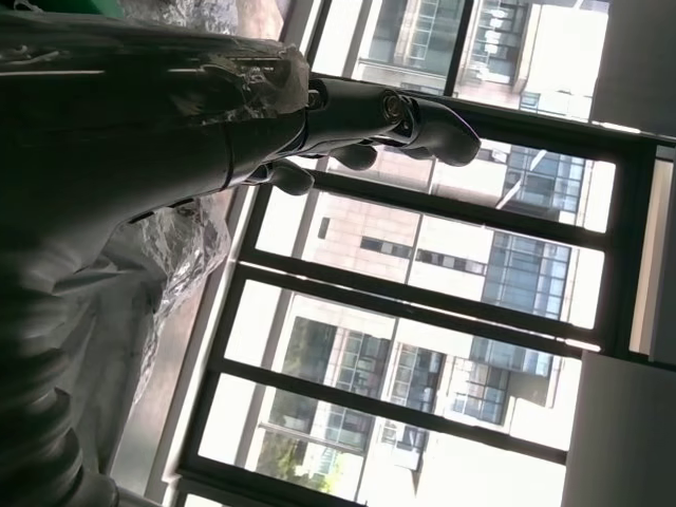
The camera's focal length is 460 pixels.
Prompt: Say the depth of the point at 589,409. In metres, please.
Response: 2.37 meters

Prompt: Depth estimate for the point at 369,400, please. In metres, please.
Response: 2.72 meters

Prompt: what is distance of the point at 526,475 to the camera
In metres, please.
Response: 2.49 meters

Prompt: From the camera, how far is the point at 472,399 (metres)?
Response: 2.61 meters

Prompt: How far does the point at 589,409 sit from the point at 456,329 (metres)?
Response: 0.81 meters

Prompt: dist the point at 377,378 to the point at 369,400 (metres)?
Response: 0.14 meters

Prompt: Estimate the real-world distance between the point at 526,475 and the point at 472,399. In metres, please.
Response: 0.49 meters

